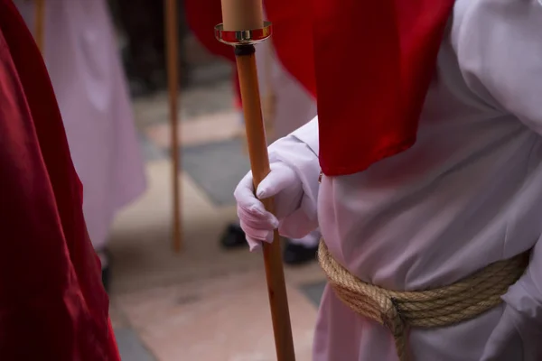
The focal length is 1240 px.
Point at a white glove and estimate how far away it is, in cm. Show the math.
Position in the image: (256, 208)
Opposite edges: (247, 241), (289, 166)
Apparent size = √((289 − 247)² + (241 − 166)²) = 86 px
Physical size ≈ 11.4 cm
Depth = focal length × physical size ÷ apparent size = 1240 × 11.4 ÷ 86 = 164.4 cm
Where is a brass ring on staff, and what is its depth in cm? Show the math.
Position in the image: (243, 34)
Opposite edges: (215, 36), (272, 32)
Apparent size = √((272 − 215)² + (36 − 32)²) = 57 px
Physical size ≈ 6.7 cm
Depth = focal length × physical size ÷ apparent size = 1240 × 6.7 ÷ 57 = 145.8 cm
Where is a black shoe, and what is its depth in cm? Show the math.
Position in the image: (298, 254)
Opposite edges: (283, 254), (315, 254)
Apparent size = 315 − 283 = 32 px
Physical size ≈ 8.0 cm
Depth = focal length × physical size ÷ apparent size = 1240 × 8.0 ÷ 32 = 310.0 cm
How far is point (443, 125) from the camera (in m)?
1.558
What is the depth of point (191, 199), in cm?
365.6
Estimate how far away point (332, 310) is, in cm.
177.2
